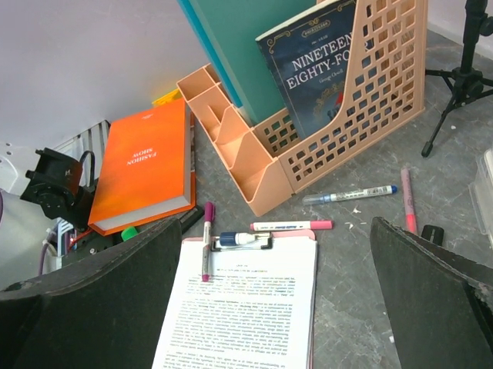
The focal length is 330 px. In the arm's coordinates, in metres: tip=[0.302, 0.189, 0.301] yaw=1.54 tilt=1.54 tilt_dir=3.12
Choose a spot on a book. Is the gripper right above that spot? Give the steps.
Book: at (303, 46)
Spot straight below the gripper: (347, 352)
Gap right in the picture ≈ 0.006 m (measured parallel to the ground, though from here the point appears left of the landing spot)
Gap up in the picture ≈ 0.329 m
Picture right, in the arm's axes = (cos(yaw), sin(yaw)) = (cos(1.54), sin(1.54)) = (0.031, 1.000)
Picture up, in the arm's axes = (-sin(yaw), cos(yaw)) = (-1.000, 0.031)
Move = gap right × picture right + gap up × picture up = 0.006 × (0.031, 1.000) + 0.329 × (-1.000, 0.031) = (-0.329, 0.016) m
Goal = tip + move = (0.302, 0.189) + (-0.329, 0.016) = (-0.027, 0.205) m
Distance to move = √((-0.329)² + 0.016²) = 0.329 m
Lined up (within 0.02 m)? 0.329 ≥ 0.02, so no
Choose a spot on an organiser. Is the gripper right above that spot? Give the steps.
Organiser: at (274, 161)
Spot straight below the gripper: (347, 352)
Gap right in the picture ≈ -0.060 m
Gap up in the picture ≈ 0.224 m
Picture right, in the arm's axes = (cos(yaw), sin(yaw)) = (cos(1.54), sin(1.54)) = (0.031, 1.000)
Picture up, in the arm's axes = (-sin(yaw), cos(yaw)) = (-1.000, 0.031)
Move = gap right × picture right + gap up × picture up = -0.060 × (0.031, 1.000) + 0.224 × (-1.000, 0.031) = (-0.226, -0.053) m
Goal = tip + move = (0.302, 0.189) + (-0.226, -0.053) = (0.076, 0.136) m
Distance to move = √((-0.226)² + (-0.053)²) = 0.232 m
Lined up (within 0.02 m)? 0.232 ≥ 0.02, so no
